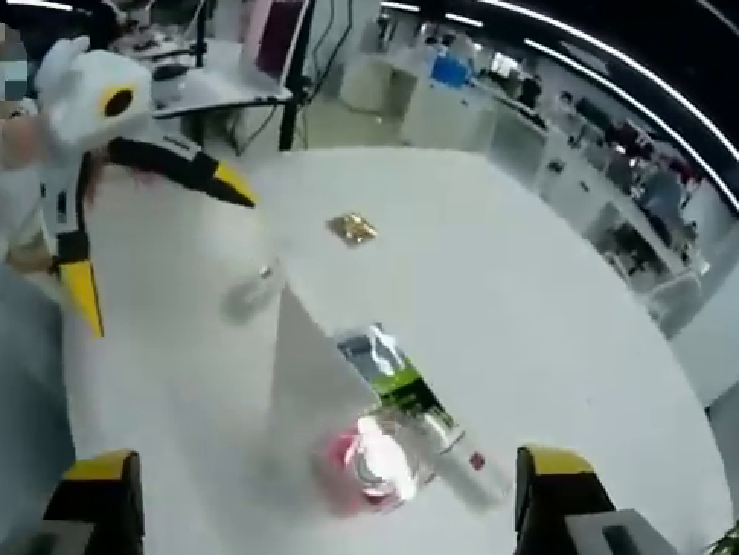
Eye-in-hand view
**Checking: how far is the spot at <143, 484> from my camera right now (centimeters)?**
17.6 cm

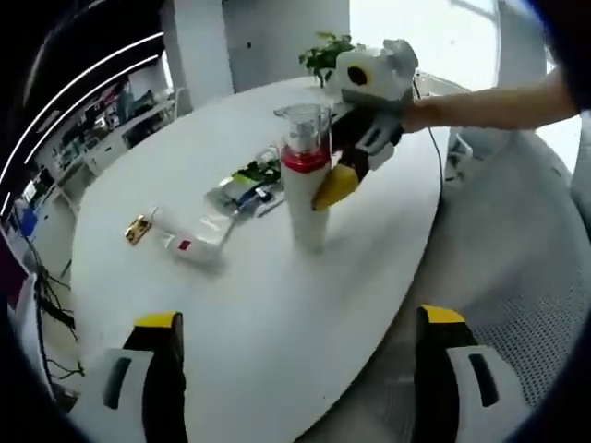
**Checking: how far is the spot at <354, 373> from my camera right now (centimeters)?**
14.6 cm

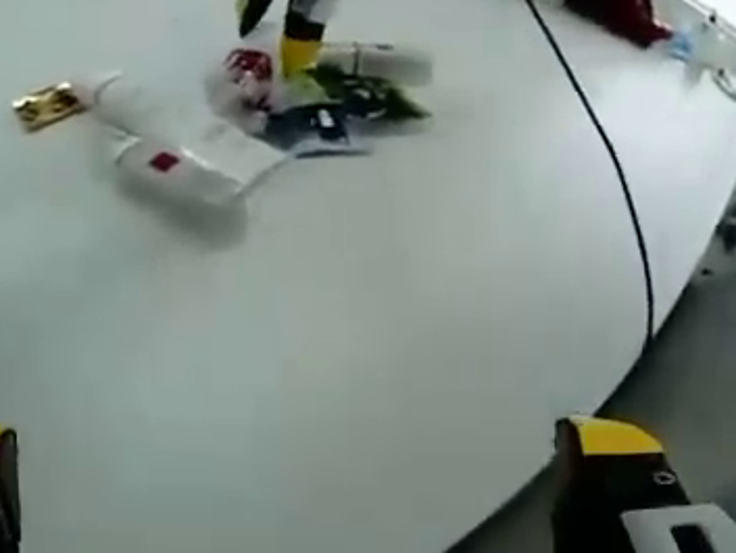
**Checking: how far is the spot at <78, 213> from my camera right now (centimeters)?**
23.6 cm

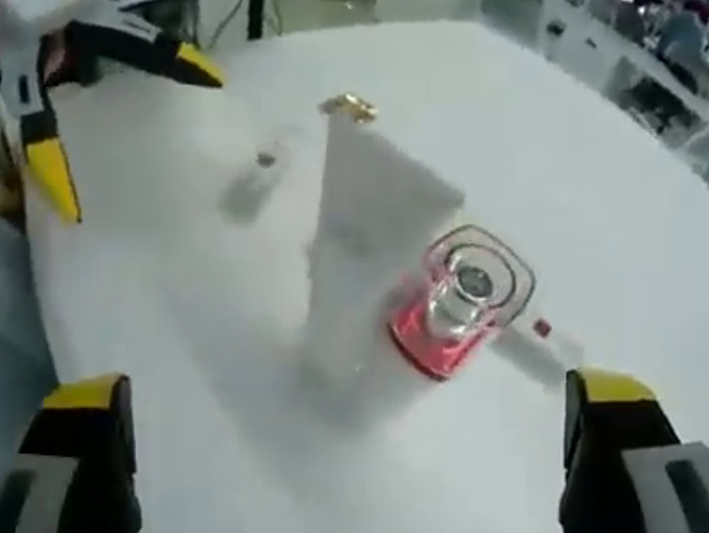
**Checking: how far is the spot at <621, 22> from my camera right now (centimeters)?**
250.8 cm

